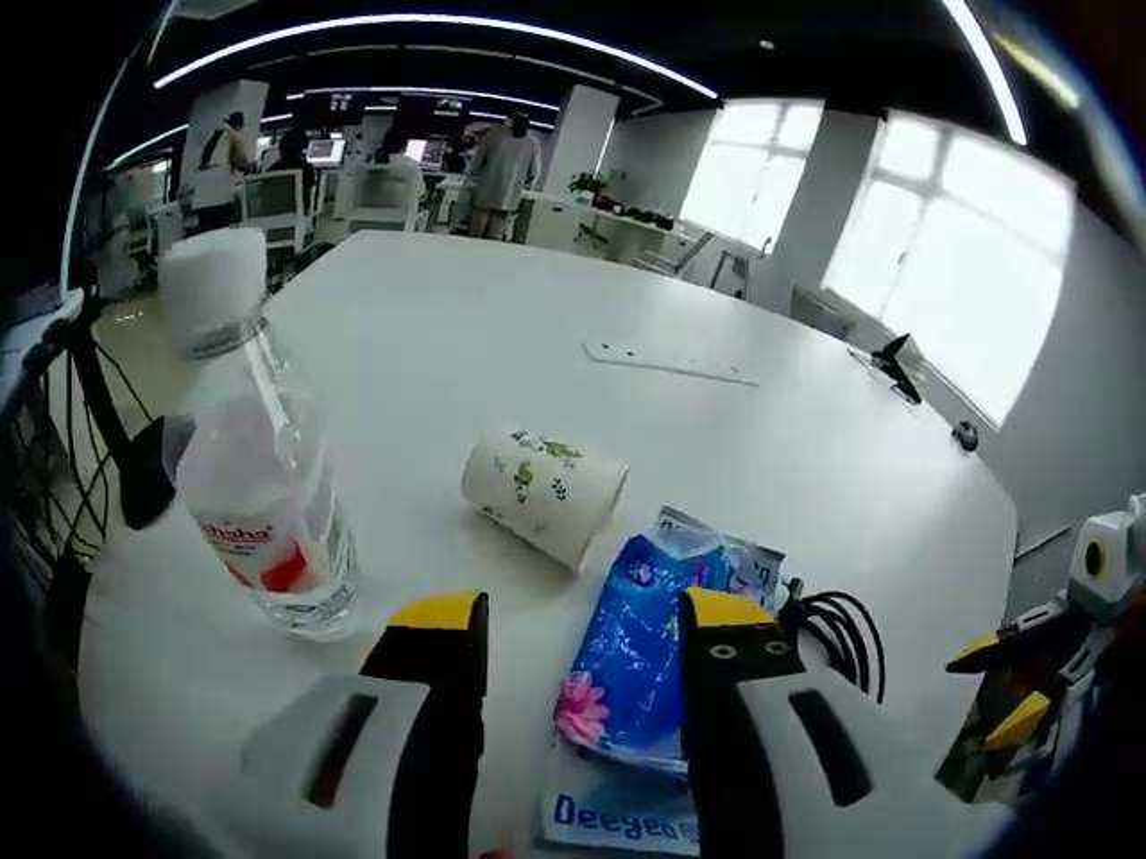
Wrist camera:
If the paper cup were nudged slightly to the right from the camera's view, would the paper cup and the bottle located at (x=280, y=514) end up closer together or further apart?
Further apart.
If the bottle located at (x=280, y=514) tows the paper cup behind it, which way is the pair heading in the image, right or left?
Left.
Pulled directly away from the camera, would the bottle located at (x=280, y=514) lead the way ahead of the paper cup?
No.
